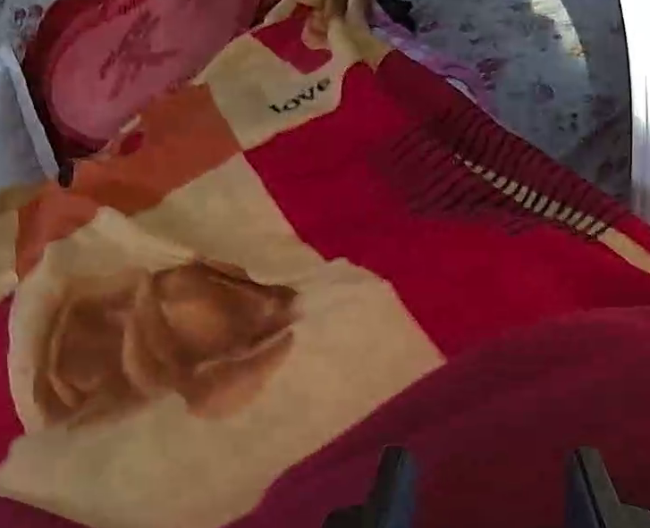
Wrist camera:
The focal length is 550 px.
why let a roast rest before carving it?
Resting lets the juices settle back into the meat so less runs out when you cut it.
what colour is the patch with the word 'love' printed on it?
It's cream.
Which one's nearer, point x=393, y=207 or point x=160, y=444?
Point x=160, y=444.
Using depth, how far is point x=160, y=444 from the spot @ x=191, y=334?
Approx. 0.087 m.
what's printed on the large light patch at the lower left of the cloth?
A big brown rose-like flower is printed on it.
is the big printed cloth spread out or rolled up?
It's spread out.
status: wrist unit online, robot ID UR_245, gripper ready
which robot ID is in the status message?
The robot ID is UR_245.
